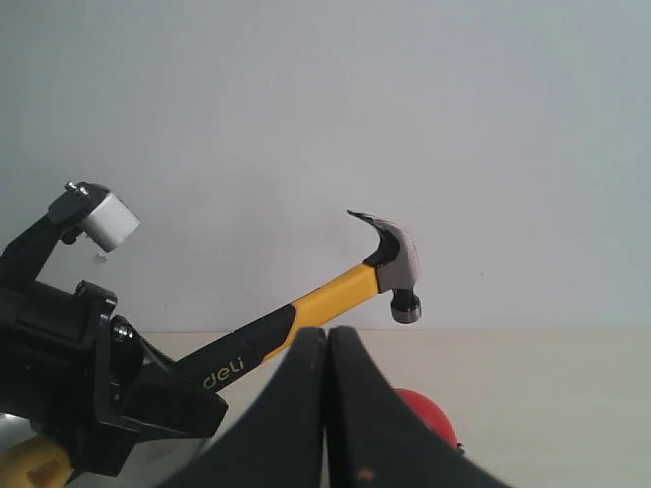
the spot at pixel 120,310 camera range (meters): 0.752
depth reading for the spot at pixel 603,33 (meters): 0.557
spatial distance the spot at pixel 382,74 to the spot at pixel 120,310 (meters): 0.507
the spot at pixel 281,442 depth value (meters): 0.071
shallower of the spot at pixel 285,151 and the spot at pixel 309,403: spot at pixel 309,403
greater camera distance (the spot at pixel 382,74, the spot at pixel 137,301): spot at pixel 137,301
